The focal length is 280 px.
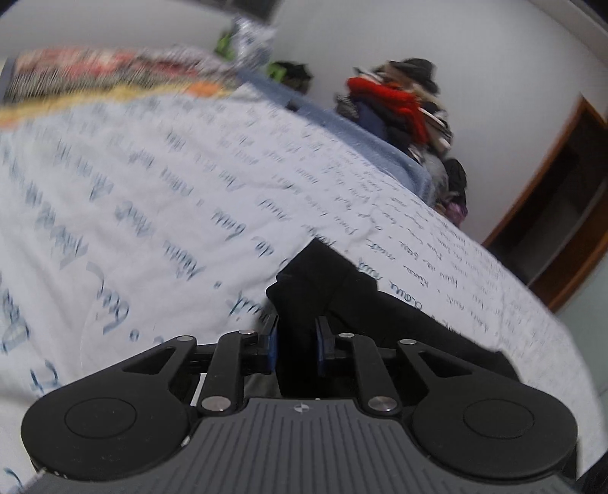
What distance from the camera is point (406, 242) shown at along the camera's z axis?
0.423 metres

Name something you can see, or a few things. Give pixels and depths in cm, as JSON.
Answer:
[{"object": "black pants", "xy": [384, 315], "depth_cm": 21.8}]

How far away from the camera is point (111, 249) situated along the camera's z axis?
176 millimetres

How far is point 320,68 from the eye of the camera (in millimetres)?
2405

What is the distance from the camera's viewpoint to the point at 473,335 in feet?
1.019

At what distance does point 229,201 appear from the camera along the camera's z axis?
287 millimetres

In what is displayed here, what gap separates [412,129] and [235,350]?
6.643 ft

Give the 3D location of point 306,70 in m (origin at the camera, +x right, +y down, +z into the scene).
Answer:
(0.060, -1.917, 2.483)

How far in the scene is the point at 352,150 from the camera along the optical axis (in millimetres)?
735

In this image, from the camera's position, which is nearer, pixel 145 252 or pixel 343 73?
pixel 145 252

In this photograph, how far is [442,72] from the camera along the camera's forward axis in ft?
6.117

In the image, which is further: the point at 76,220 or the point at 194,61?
the point at 194,61

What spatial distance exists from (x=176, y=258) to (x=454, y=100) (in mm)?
2609

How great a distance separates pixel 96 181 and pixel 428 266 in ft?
1.448

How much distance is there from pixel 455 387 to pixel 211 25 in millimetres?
2474

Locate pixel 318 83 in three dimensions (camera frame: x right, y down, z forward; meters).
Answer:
(0.178, -1.738, 2.487)

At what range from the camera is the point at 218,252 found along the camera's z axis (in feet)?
0.742

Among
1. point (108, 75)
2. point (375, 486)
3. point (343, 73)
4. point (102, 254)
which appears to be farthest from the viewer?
point (343, 73)
